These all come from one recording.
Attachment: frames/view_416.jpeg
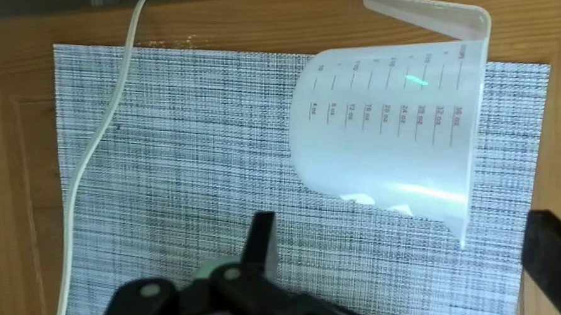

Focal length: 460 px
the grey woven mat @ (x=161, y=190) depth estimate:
46.2 cm
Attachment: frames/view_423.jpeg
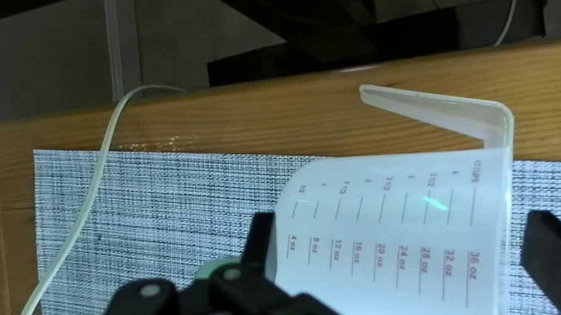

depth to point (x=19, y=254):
45.5 cm
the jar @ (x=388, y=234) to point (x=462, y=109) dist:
11.3 cm
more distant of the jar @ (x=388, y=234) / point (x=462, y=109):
point (x=462, y=109)
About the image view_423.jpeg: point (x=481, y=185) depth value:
20.3 cm
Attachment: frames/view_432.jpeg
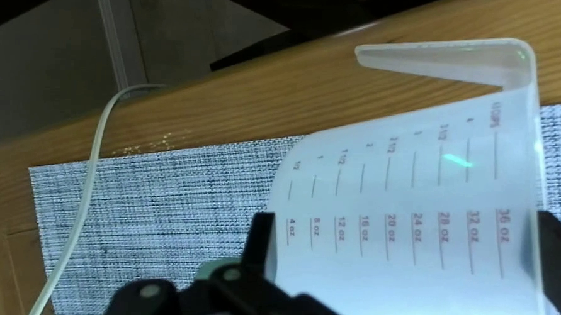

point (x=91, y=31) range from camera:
109.8 cm
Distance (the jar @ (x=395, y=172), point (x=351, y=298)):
5.4 cm
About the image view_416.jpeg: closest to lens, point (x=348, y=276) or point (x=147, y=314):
point (x=147, y=314)
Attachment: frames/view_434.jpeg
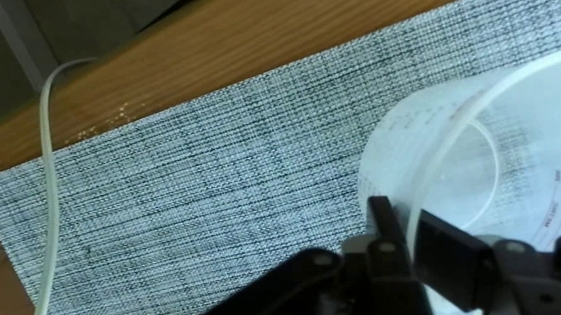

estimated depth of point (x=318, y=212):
30.3 cm
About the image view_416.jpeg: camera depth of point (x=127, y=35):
44.6 cm
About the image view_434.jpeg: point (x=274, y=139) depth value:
29.8 cm
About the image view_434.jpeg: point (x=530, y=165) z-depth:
24.7 cm
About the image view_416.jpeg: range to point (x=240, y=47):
41.5 cm
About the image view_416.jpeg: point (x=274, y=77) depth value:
41.0 cm
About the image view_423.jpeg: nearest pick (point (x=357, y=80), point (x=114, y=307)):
point (x=114, y=307)
